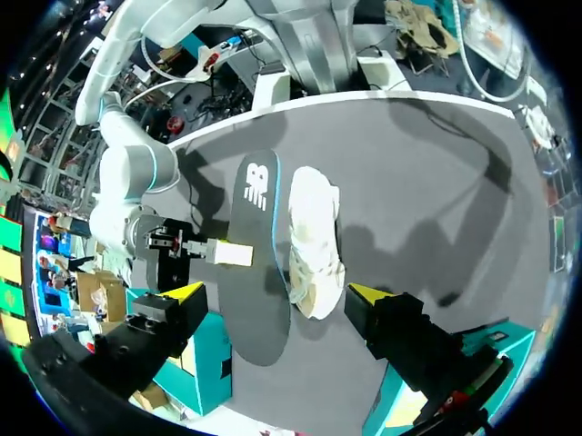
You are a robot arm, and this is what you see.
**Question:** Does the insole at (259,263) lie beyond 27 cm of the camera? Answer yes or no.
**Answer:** No.

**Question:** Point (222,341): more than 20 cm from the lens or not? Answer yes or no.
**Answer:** Yes.

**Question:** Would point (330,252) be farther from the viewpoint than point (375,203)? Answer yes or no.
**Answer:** No.

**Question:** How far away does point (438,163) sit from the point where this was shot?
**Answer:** 33.5 cm.

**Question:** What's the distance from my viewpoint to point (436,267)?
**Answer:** 29.7 cm.

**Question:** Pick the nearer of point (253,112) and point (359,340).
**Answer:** Point (359,340).

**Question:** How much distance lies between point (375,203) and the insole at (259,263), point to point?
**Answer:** 29.4 cm.

